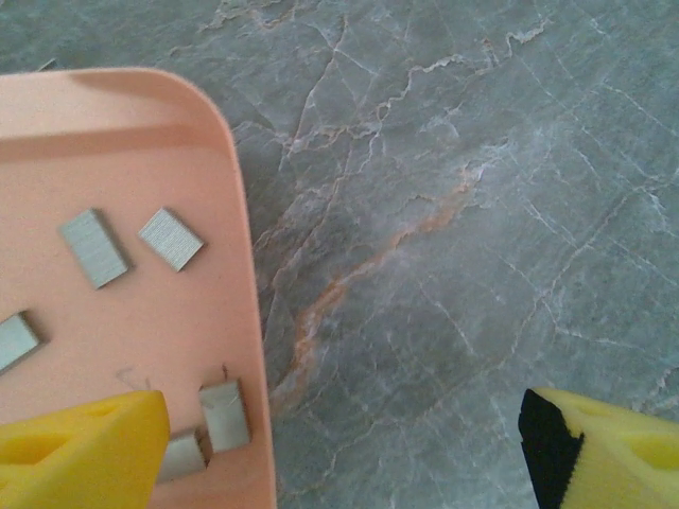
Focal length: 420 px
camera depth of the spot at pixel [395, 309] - 0.140 m
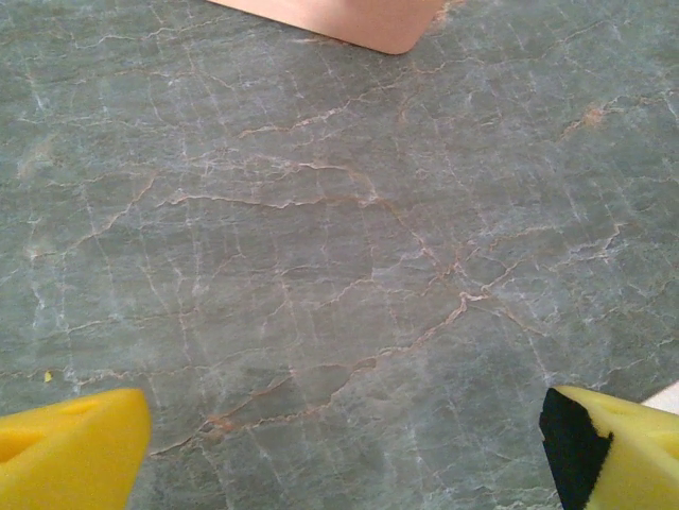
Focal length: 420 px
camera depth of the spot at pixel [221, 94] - 0.214 m
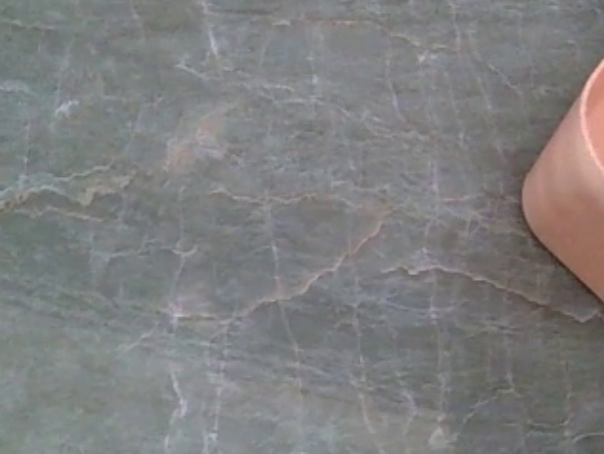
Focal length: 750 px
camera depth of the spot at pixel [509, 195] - 0.209 m
